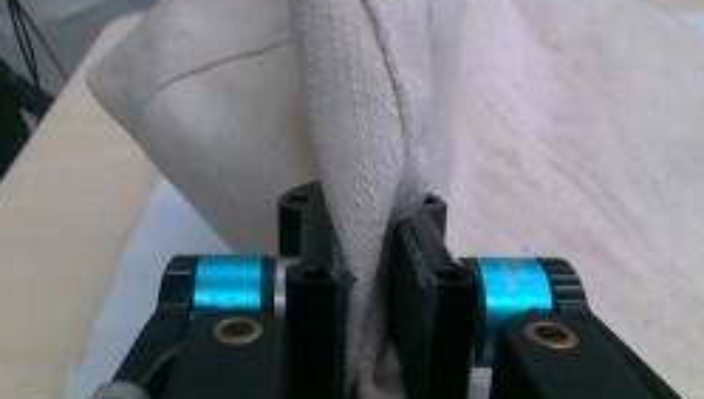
* **closest between the spot at pixel (x=207, y=290) and the spot at pixel (x=281, y=159):** the spot at pixel (x=207, y=290)
* **larger camera distance the spot at pixel (x=103, y=148) or the spot at pixel (x=7, y=324):** the spot at pixel (x=103, y=148)
* **farther one between the spot at pixel (x=108, y=9) and the spot at pixel (x=86, y=253):** the spot at pixel (x=108, y=9)
* **measured depth of the spot at pixel (x=15, y=335):** 22.8 cm
